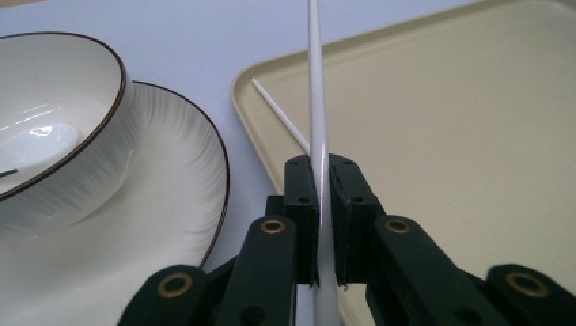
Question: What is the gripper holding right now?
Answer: A thin white stick, like a chopstick.

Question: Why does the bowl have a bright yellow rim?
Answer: It doesn't; its rim is dark brown.

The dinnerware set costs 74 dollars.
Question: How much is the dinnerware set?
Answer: 74 dollars

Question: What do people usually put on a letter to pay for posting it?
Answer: A postage stamp

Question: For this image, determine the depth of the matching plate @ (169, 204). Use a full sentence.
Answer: The distance between the lens and the matching plate @ (169, 204) is 176 mm.

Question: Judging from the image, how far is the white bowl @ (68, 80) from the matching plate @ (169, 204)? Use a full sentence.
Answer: The distance from the white bowl @ (68, 80) to the matching plate @ (169, 204) is 94 mm.

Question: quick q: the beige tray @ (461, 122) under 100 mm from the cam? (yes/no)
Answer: no

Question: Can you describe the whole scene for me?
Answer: A dark gripper is in front of a pale tabletop, with a thin white stick upright between its jaws. On the left, a white bowl with a spoon in it sits on a plate with a dark rim. On the right is a beige tray with another thin white stick near its edge.

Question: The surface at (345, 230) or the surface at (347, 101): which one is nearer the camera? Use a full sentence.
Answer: Depth-wise, of the surface at (345, 230) and the surface at (347, 101), the nearer is the surface at (345, 230).

